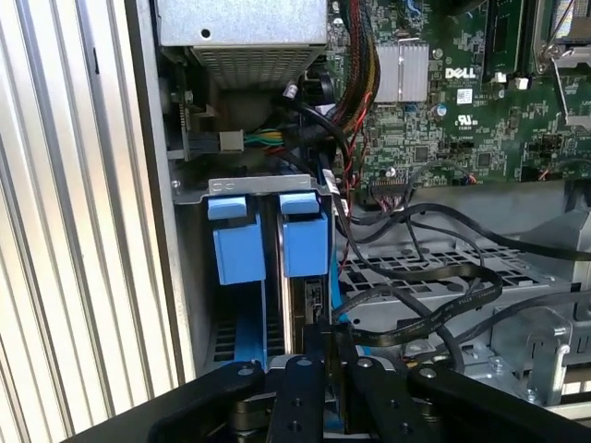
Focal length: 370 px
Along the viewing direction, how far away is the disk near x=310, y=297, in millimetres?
179
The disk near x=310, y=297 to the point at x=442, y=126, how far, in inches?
8.2
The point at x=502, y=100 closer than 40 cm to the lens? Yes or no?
Yes.
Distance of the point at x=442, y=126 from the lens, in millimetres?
304
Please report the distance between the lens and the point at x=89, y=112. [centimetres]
27.8
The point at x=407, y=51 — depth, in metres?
0.275
